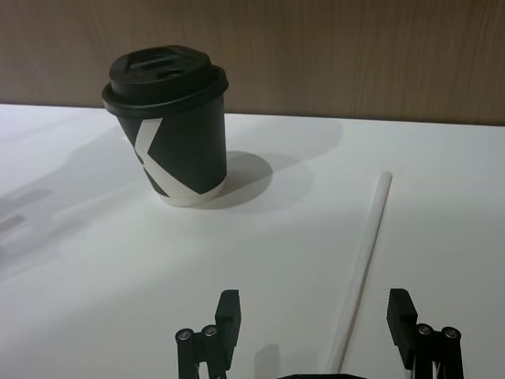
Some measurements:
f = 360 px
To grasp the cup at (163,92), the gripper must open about 7 cm.
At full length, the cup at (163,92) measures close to 12 cm.
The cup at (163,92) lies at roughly 23 cm from the camera.
